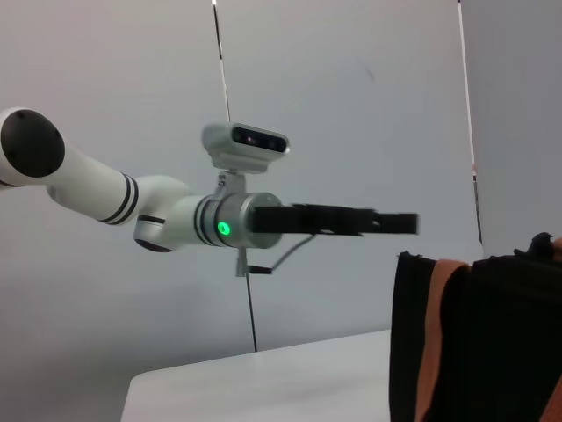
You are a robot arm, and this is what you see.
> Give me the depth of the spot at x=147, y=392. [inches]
27.7 in
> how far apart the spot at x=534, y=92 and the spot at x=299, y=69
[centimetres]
34.7 cm
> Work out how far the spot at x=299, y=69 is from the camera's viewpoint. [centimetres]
84.8 cm
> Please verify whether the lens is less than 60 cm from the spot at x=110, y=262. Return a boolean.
False
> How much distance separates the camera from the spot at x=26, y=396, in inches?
31.1 in
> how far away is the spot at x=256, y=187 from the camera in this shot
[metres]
0.846 m
